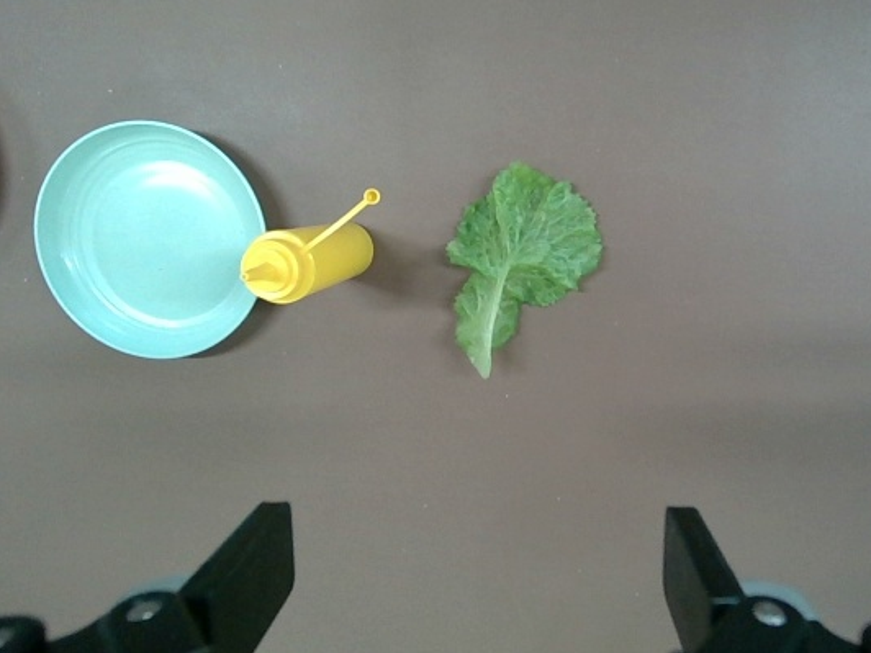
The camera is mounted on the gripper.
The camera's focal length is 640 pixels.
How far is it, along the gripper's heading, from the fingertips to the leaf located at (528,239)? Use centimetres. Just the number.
36.6

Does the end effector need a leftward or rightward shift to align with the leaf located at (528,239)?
right

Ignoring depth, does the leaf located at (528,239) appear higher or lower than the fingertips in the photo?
higher

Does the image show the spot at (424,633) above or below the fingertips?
below

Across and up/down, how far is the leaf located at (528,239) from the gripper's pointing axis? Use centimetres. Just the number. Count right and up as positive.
[1.6, 6.0]

